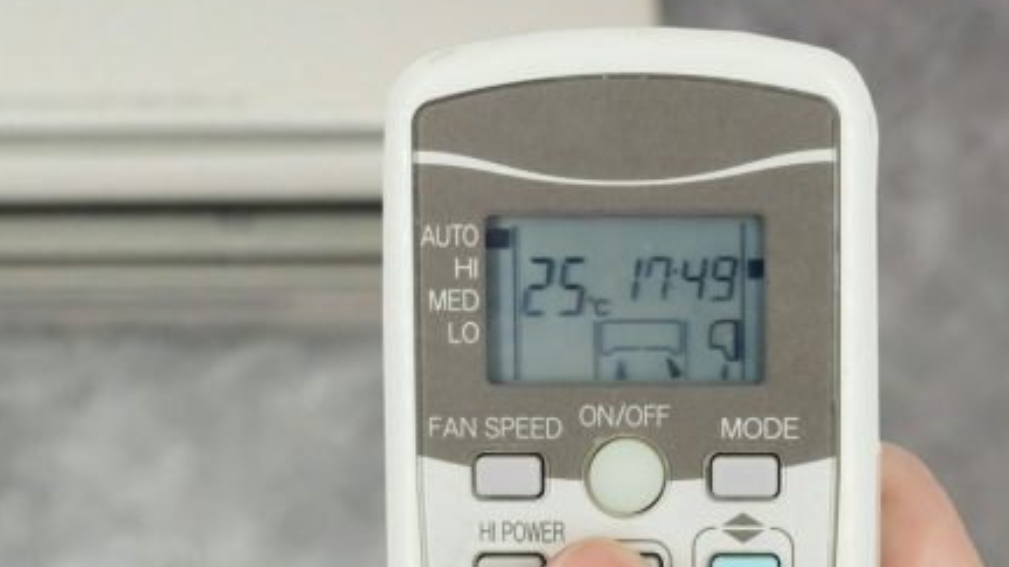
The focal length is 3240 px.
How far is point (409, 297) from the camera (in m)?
0.428
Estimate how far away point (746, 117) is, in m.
0.424
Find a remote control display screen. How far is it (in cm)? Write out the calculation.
Pixel: (624, 297)
Edge pixels: (489, 297), (762, 297)
Span in pixels = 762 - 489 = 273 px
True span: about 3.6 cm
Depth = focal length * true span / span in pixels = 3240 * 3.6 / 273 = 42.7 cm
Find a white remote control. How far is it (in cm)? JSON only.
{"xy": [655, 432], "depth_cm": 42.6}
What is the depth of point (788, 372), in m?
0.425
